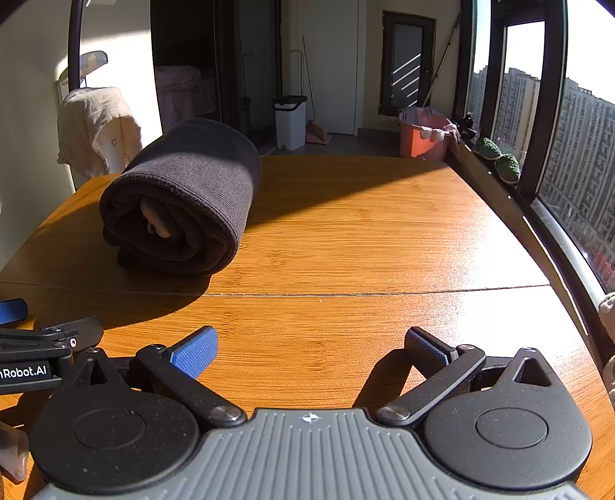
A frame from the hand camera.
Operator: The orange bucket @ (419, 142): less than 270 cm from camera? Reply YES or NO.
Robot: YES
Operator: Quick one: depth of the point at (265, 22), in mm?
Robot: 1694 mm
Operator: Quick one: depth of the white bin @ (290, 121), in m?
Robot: 1.851 m
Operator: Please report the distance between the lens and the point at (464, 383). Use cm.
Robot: 7.2 cm
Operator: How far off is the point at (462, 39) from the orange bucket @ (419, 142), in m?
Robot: 1.153 m
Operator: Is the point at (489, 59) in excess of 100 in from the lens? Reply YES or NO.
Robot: NO
